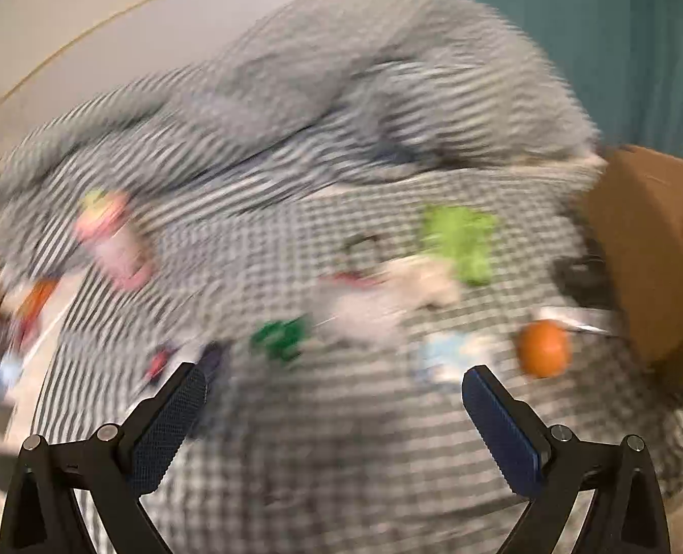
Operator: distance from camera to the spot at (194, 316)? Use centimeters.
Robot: ~34.6 centimeters
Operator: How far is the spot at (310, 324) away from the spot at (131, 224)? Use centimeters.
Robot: ~30.0 centimeters
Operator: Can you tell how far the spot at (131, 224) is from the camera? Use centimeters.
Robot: ~37.2 centimeters
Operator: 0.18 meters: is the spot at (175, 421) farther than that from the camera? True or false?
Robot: false
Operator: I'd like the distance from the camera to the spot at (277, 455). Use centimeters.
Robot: ~23.0 centimeters
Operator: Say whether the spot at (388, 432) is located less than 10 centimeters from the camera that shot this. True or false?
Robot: false
